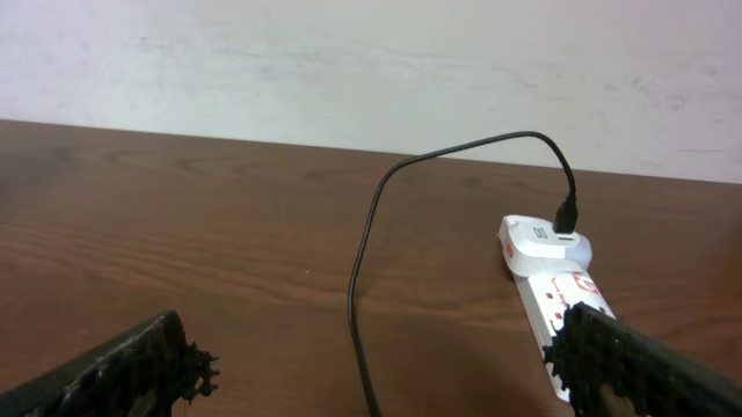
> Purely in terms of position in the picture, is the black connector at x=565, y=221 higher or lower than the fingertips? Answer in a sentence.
The black connector at x=565, y=221 is higher in the picture.
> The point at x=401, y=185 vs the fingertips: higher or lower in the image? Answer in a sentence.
In the image, the point at x=401, y=185 appears higher than the fingertips.
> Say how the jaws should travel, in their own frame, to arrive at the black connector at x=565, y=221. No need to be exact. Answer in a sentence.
Move 17 centimetres to the right, 8 centimetres down and 23 centimetres forward.
